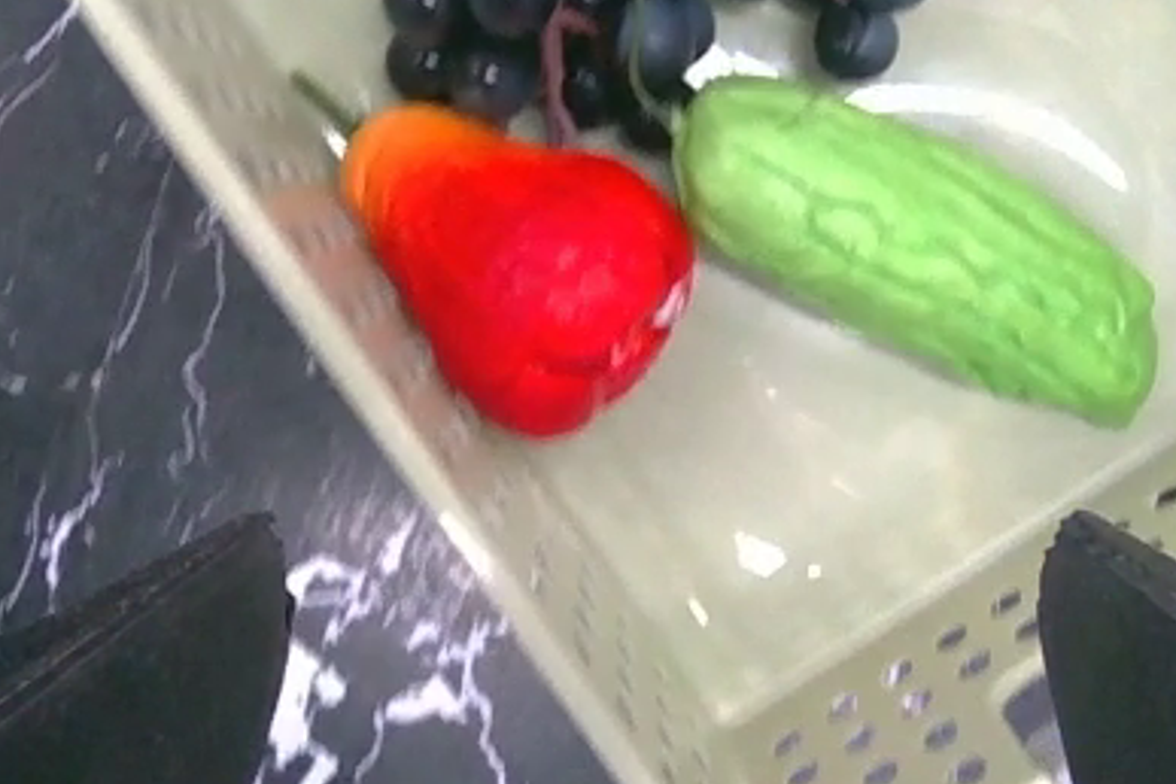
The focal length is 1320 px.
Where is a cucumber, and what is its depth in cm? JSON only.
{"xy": [849, 205], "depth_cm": 25.1}
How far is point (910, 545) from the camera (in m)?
0.32
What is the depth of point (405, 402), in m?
0.23
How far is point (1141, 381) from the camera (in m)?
0.28
